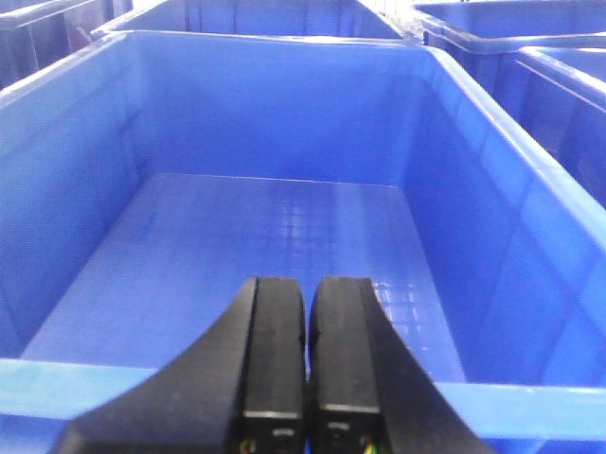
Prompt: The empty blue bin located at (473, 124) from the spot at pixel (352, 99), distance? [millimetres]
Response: 184 millimetres.

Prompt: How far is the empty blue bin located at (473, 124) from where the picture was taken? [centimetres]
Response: 32.7 centimetres.

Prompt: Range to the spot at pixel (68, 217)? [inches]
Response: 14.6 inches.

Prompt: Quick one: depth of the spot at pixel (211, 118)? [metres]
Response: 0.510 metres.

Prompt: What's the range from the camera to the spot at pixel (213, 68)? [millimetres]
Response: 484 millimetres.

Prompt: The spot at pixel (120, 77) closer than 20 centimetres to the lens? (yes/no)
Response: No.

